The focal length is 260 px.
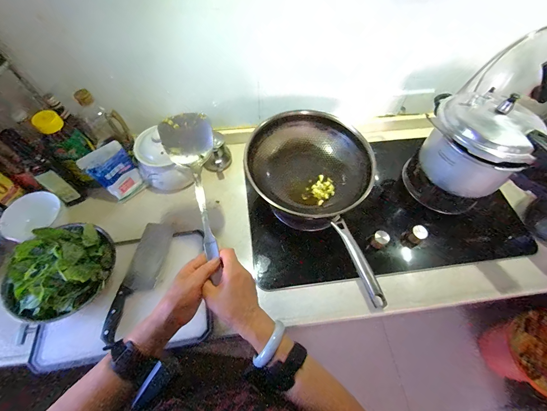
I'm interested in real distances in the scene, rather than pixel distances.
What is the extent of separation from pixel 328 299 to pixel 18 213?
2.553 feet

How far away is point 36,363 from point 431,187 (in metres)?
1.03

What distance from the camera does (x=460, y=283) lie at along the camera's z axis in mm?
676

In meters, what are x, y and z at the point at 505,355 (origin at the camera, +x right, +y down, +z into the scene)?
(0.905, 0.586, 1.028)

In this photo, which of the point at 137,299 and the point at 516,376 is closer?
the point at 137,299

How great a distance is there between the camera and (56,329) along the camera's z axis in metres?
0.56

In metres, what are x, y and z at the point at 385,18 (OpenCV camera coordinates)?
(0.338, -0.562, 0.795)

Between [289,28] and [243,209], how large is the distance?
56.5 cm

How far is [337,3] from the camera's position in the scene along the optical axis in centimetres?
78.2

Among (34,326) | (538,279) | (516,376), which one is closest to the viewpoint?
(34,326)

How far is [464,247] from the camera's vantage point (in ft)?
2.25

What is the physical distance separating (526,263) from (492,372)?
0.69m

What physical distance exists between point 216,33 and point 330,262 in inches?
28.99

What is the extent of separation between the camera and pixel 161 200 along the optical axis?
731 millimetres

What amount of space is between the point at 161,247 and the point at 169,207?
11.6cm

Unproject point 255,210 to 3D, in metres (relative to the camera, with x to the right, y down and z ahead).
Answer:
(-0.051, 0.015, 0.737)

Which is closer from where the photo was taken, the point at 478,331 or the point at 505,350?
the point at 505,350

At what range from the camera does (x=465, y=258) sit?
2.212 feet

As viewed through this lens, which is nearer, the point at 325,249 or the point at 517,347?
the point at 325,249

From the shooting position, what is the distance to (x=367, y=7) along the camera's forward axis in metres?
0.78

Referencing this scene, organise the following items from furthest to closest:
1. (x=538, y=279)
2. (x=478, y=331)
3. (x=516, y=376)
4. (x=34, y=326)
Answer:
(x=478, y=331)
(x=516, y=376)
(x=538, y=279)
(x=34, y=326)

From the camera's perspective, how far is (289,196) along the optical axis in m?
0.69

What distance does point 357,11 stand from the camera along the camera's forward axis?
2.584 feet
